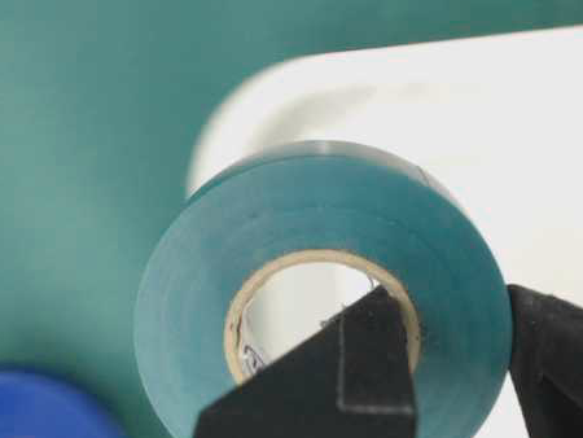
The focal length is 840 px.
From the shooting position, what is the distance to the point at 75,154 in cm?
23.2

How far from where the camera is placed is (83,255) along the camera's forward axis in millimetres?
233

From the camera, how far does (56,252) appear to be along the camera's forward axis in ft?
0.758

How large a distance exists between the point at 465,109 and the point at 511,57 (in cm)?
3.7

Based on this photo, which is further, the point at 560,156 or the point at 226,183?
the point at 560,156

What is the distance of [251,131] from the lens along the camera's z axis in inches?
7.76

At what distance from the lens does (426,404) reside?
15.0cm

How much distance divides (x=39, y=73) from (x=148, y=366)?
11.1 cm

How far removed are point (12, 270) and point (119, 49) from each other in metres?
0.067

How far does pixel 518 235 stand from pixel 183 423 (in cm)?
13.6

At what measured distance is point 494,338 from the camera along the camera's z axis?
14.7 centimetres

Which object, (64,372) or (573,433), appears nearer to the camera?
(573,433)

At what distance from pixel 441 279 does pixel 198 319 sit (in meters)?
0.043

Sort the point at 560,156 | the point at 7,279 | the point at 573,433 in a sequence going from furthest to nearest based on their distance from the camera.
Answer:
the point at 560,156, the point at 7,279, the point at 573,433

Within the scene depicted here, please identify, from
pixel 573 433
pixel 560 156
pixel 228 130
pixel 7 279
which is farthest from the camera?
pixel 560 156

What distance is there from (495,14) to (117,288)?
13.4 centimetres

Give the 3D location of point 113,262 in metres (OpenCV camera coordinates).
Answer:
(-0.049, 0.012, 0.234)

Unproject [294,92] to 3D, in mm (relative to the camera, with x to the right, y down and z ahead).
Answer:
(1, -29, 195)

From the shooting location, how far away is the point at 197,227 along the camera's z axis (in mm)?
144

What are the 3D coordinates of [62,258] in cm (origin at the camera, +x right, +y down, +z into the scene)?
(-6.3, 1.1, 23.1)

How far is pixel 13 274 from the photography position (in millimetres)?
229

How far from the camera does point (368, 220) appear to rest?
14.2 cm
